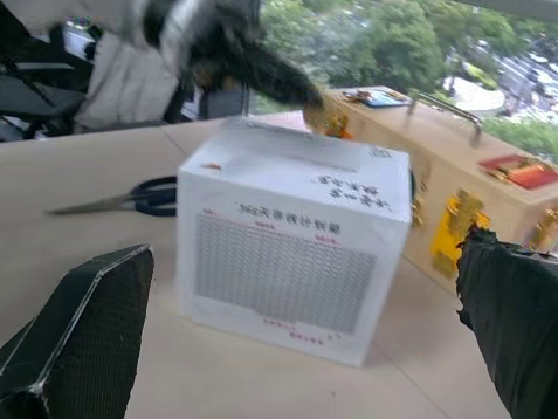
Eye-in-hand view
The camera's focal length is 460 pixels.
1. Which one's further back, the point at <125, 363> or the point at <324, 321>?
the point at <324, 321>
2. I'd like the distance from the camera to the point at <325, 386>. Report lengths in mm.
350 mm
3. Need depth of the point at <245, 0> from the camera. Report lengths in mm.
332 mm
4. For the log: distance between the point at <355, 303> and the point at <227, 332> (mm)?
112 mm
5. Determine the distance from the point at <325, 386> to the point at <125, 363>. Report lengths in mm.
292 mm
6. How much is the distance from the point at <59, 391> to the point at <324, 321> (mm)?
306 mm
